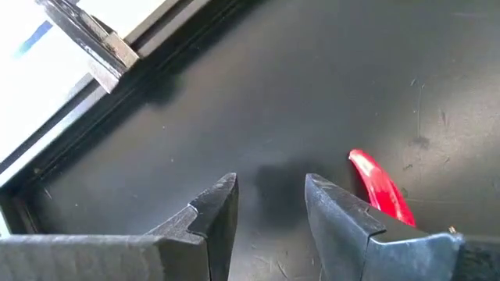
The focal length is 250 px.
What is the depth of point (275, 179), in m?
0.13
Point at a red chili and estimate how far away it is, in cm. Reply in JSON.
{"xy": [381, 190], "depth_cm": 10.5}
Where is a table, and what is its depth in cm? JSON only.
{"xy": [94, 117], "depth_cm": 15.2}
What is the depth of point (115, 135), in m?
0.16
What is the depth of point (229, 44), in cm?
14.5
